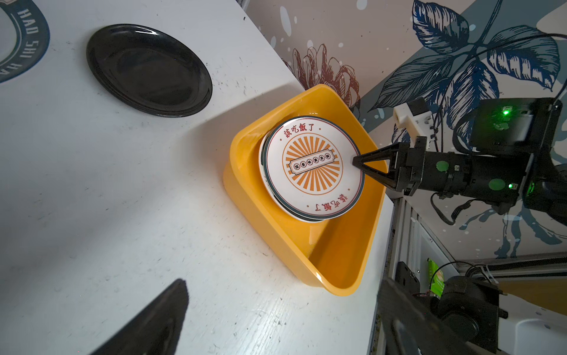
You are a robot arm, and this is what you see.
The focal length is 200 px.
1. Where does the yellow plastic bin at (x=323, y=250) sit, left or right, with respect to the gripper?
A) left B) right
B
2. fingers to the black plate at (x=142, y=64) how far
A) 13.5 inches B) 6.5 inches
A
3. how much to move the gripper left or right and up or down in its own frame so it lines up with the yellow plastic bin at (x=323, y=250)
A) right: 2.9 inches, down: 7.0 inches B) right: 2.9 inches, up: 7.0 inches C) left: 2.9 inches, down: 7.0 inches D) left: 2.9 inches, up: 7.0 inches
A
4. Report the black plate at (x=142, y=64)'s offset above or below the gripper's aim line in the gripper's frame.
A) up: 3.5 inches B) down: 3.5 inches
A
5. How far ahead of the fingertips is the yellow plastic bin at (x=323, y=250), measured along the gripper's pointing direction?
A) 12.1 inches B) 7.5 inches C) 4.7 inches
B
